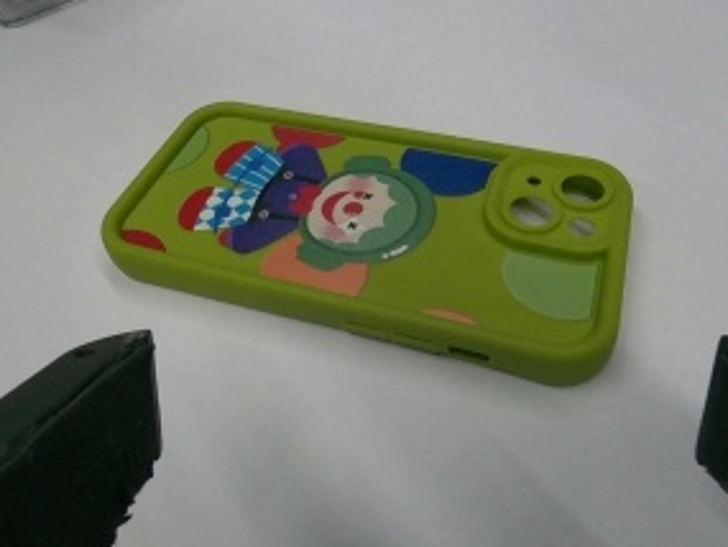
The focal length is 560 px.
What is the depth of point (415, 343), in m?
0.145
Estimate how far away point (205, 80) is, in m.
0.233
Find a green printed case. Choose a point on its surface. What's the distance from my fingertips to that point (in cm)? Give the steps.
Where the fingertips would meet: pixel (416, 339), depth ≈ 11.2 cm
Green printed case: pixel (430, 241), depth ≈ 15.8 cm
Forward = object depth - fingertip depth = 15.8 - 11.2 = 4.6 cm
Right of the fingertips ≈ 0.8 cm
Down from the fingertips ≈ -2.5 cm
Total distance = √(forward² + right² + down²) = √(4.6² + 0.8² + (-2.5)²) = 5.3 cm
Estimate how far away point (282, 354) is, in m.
0.152
